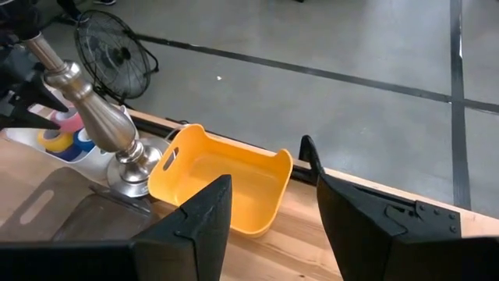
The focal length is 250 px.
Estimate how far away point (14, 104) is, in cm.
39.3
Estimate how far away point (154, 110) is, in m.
1.789
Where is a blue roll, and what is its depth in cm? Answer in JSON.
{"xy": [82, 140], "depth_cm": 47.7}
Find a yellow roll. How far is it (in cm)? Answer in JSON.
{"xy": [54, 140], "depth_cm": 48.3}
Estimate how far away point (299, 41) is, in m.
2.164
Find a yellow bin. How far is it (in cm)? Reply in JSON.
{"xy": [210, 158], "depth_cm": 48.4}
